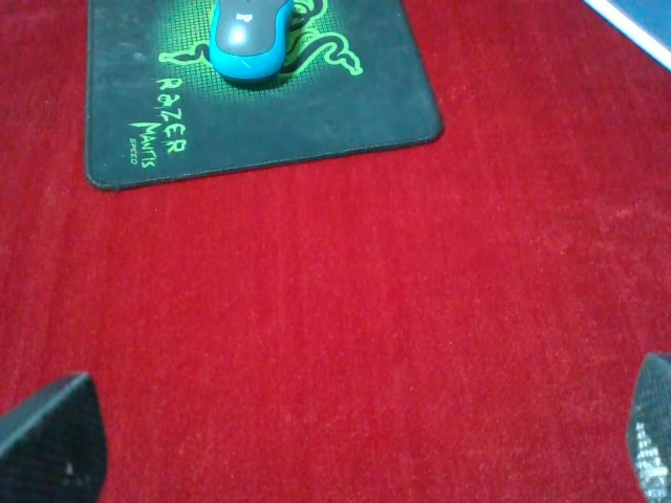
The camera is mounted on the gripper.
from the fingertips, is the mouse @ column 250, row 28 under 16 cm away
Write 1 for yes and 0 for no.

0

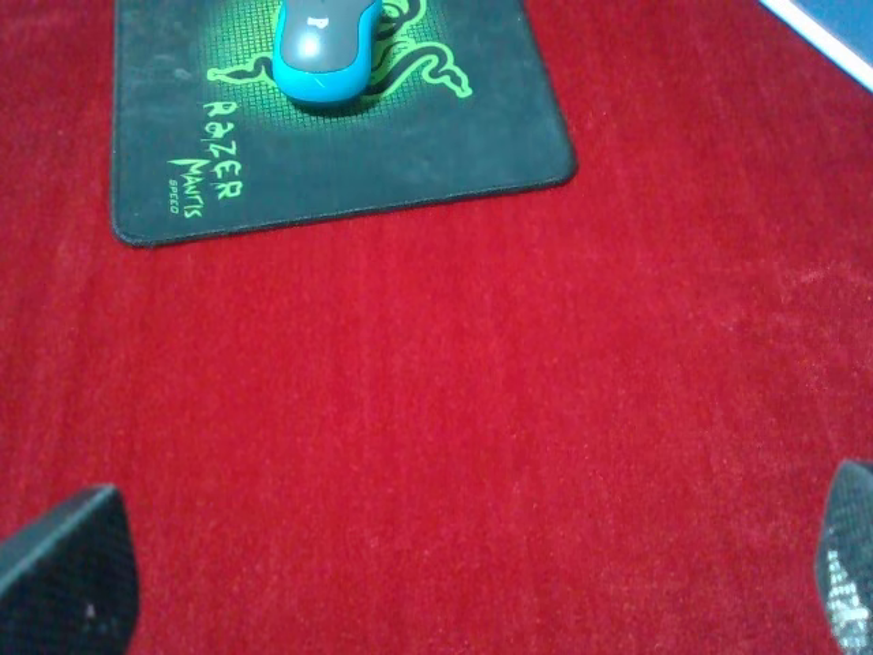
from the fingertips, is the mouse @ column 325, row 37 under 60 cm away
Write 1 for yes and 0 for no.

1

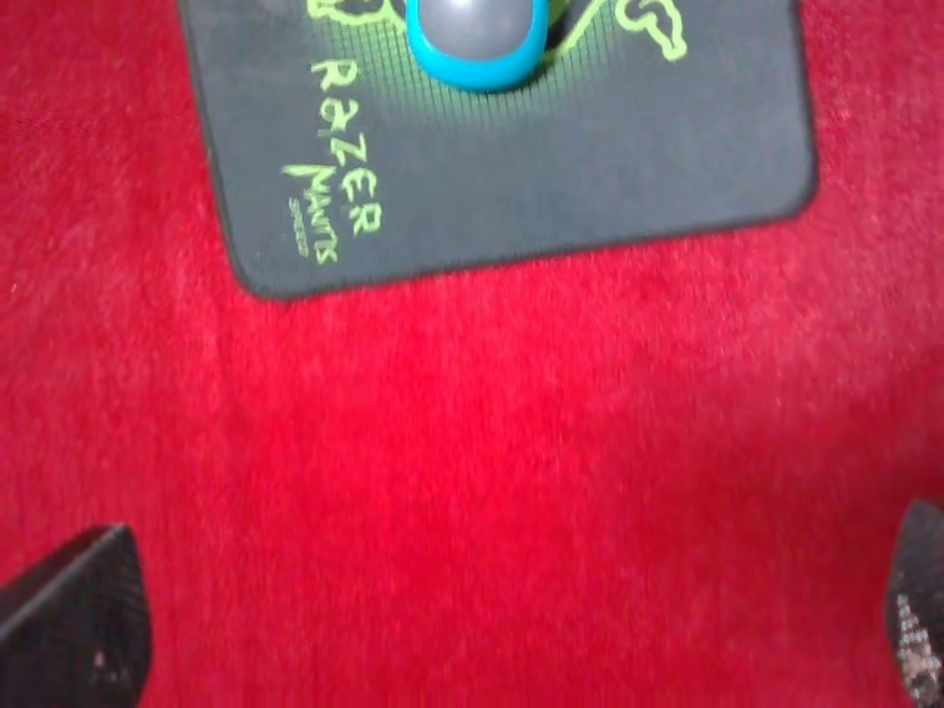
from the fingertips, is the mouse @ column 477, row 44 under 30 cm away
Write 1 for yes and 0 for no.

1

